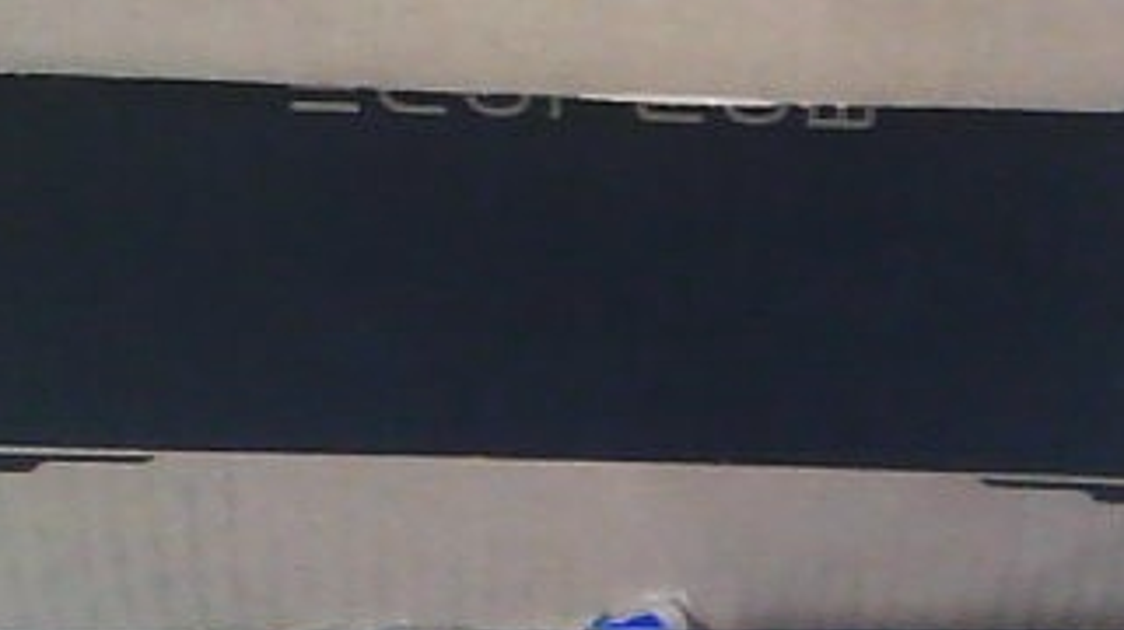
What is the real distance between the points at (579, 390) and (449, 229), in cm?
3.6
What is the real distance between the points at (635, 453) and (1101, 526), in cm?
7.9
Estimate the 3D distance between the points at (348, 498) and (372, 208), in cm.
5.6
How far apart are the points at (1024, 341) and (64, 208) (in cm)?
14.6
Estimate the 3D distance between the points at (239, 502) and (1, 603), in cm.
5.0
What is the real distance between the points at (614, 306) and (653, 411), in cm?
2.1
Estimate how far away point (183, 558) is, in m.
0.288
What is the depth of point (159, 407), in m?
0.271
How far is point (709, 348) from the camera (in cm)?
26.8
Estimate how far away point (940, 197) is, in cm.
25.4
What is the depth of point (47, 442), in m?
0.276
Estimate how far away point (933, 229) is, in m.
0.256
